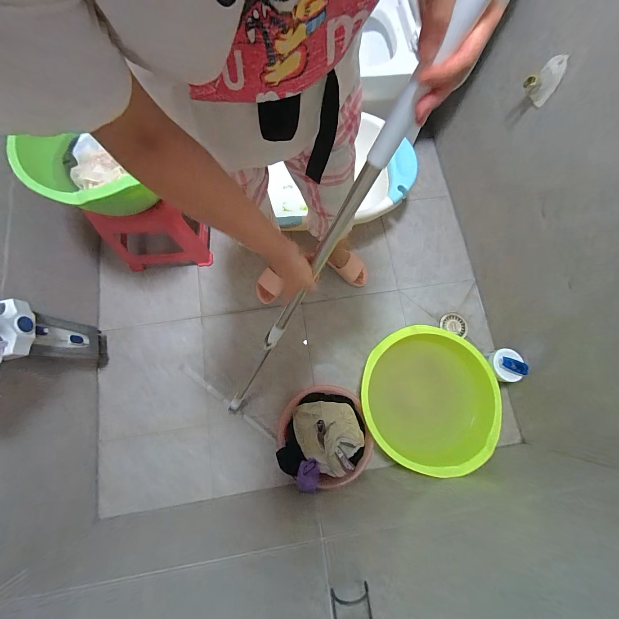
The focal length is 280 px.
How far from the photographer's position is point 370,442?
940mm

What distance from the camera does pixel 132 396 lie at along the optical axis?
1.049 metres

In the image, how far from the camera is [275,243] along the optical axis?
401 millimetres

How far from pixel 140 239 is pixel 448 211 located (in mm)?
1302

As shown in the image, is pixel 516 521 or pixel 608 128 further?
pixel 516 521

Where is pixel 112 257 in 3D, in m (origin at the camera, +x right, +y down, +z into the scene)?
(-0.777, -0.205, 1.110)

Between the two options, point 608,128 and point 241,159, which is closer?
point 241,159

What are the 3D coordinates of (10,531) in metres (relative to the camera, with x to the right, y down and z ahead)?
(-0.704, 0.523, 0.662)

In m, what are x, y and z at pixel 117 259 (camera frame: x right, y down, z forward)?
(-0.755, -0.197, 1.105)

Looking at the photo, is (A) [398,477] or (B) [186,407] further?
(B) [186,407]

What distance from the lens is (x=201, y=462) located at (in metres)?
0.989

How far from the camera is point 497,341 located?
1071 mm

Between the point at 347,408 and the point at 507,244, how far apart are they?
821mm

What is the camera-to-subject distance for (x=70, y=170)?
789 millimetres

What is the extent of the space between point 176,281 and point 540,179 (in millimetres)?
1275

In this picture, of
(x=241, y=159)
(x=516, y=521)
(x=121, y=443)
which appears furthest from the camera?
(x=121, y=443)

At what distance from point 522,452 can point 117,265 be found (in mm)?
1649

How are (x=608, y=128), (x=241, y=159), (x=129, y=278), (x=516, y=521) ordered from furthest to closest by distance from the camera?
(x=129, y=278) > (x=516, y=521) > (x=608, y=128) > (x=241, y=159)

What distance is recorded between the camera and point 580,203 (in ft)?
2.374

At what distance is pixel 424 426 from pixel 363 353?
1.059 ft

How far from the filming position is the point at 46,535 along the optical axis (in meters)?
0.738

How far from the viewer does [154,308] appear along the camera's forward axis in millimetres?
1105

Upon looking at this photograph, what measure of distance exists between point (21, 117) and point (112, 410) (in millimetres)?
1106
